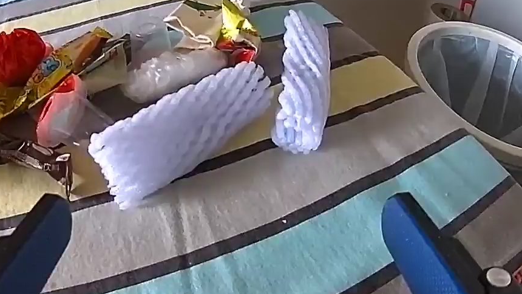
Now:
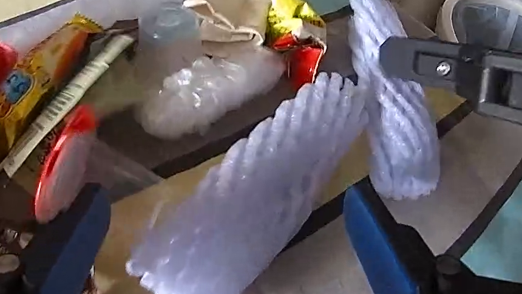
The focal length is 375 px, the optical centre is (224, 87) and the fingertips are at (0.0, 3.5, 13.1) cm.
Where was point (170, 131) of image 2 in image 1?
[139, 96]
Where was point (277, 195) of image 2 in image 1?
[190, 128]
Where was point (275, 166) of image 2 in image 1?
[190, 111]
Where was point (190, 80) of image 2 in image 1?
[156, 64]
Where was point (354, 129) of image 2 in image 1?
[261, 101]
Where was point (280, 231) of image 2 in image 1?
[190, 152]
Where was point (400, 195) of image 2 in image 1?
[294, 149]
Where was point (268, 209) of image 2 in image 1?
[182, 135]
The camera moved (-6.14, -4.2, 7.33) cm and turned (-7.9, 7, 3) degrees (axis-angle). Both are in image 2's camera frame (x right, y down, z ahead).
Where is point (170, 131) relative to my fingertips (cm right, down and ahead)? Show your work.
Match in image 1: (139, 96)
Lens distortion: small
Without the rotation = (139, 96) rotated by (7.9, -7, -3) degrees = (88, 49)
Parallax in x = 88 − 170 = -82 px
Pixels from centre = 88 − 224 = -136 px
Depth = (focal length × move right − pixels from centre × move ahead) ÷ parallax = (375 × (-6.14) − (-136) × 7.33) ÷ (-82) = (-2302.5 − (-996.88)) ÷ (-82) = -1305.62 ÷ (-82) = 15.9 cm
Right of the camera = (x − centre x) × depth ÷ focal length = (170 − 224) × 15.9 ÷ 375 = -2.3 cm
Down from the camera = (y − centre y) × depth ÷ focal length = (131 − 87) × 15.9 ÷ 375 = 1.9 cm
From the fingertips = (right, down, depth) − fingertips = (-2.3, 1.9, 15.9) − (0.0, 3.5, 13.1) = (-2.3, -1.6, 2.8) cm
Would closing now pinch that exact spot? no
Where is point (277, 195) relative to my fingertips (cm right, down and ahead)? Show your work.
Match in image 1: (190, 128)
Lens distortion: small
Without the rotation = (190, 128) rotated by (7.9, -7, -3) degrees = (144, 79)
Parallax in x = 144 − 277 = -133 px
Pixels from centre = 144 − 224 = -80 px
Depth = (focal length × move right − pixels from centre × move ahead) ÷ parallax = (375 × (-6.14) − (-80) × 7.33) ÷ (-133) = (-2302.5 − (-586.4)) ÷ (-133) = -1716.1 ÷ (-133) = 12.9 cm
Right of the camera = (x − centre x) × depth ÷ focal length = (277 − 224) × 12.9 ÷ 375 = 1.8 cm
Down from the camera = (y − centre y) × depth ÷ focal length = (195 − 87) × 12.9 ÷ 375 = 3.7 cm
From the fingertips = (right, down, depth) − fingertips = (1.8, 3.7, 12.9) − (0.0, 3.5, 13.1) = (1.8, 0.2, -0.2) cm
Would closing now pinch that exact spot? yes
